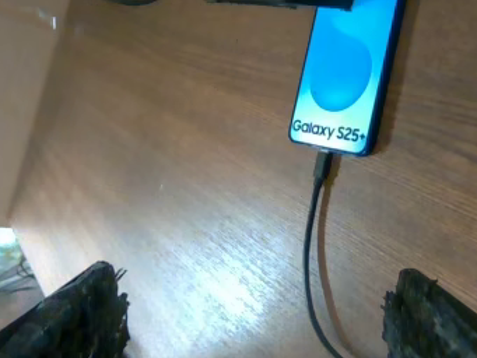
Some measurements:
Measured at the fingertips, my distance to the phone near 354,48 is 251 mm.
